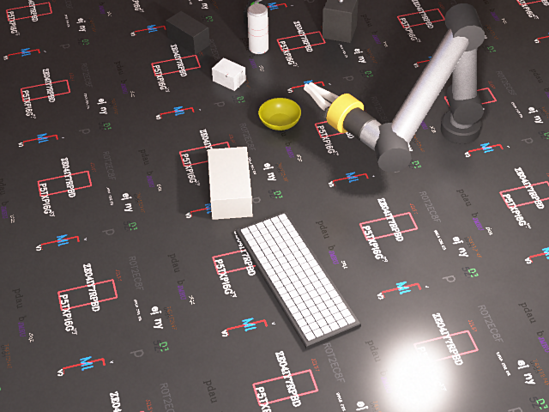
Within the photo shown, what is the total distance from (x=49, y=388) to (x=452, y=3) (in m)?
1.58

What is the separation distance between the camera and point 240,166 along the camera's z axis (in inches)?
97.75

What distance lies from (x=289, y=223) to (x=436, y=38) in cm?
79.3

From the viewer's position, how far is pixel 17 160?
2.60m

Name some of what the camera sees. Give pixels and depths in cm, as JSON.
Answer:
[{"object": "keyboard", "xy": [298, 280], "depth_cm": 231.8}]

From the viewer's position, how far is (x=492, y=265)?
2.36m

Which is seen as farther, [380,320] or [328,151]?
[328,151]

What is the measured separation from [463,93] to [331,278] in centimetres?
56.3

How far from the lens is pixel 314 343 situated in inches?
87.07

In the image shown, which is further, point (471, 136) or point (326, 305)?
point (471, 136)

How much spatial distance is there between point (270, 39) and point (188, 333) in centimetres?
99.2

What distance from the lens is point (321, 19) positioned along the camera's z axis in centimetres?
295.5

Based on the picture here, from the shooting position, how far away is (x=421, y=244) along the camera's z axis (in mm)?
2402

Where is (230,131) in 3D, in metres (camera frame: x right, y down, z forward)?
(-0.111, -0.186, 2.658)

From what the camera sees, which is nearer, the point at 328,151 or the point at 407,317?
the point at 407,317

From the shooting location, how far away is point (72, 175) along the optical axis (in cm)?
256.3

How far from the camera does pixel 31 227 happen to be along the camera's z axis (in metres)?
2.45

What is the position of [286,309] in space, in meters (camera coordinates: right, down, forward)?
(0.025, 0.221, 2.268)
